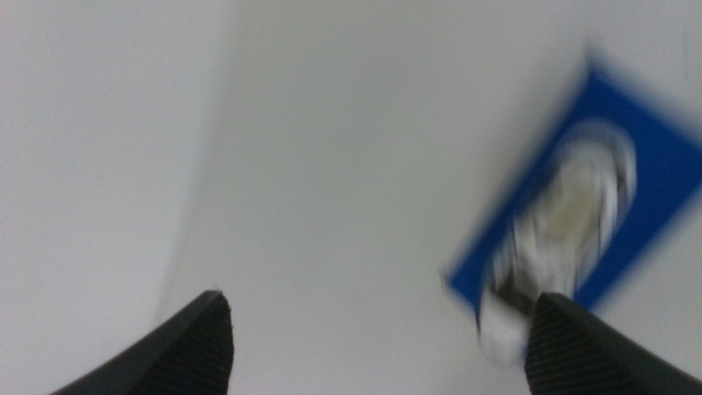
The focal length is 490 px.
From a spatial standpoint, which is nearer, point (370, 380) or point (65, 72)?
point (65, 72)

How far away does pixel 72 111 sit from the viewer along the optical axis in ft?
1.359

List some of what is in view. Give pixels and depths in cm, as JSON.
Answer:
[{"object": "shoe", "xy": [565, 219], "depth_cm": 28.8}]

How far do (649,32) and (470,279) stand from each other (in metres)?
0.210

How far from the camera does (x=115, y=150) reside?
18.72 inches

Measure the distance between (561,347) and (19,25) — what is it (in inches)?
15.56

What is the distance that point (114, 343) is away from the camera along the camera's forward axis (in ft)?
2.131

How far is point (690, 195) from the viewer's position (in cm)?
30.1

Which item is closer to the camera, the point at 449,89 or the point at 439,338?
the point at 449,89

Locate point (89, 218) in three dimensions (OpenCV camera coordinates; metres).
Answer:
(-0.254, 0.019, 0.497)

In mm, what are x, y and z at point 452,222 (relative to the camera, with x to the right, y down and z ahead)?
(87, 18, 397)

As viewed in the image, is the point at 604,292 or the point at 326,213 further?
the point at 326,213

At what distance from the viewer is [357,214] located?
18.04 inches

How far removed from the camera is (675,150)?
301mm

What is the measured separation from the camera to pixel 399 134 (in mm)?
402

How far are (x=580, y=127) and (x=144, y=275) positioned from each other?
0.515 m

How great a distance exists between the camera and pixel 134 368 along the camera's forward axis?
3.22 inches

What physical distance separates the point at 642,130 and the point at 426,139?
0.475 feet
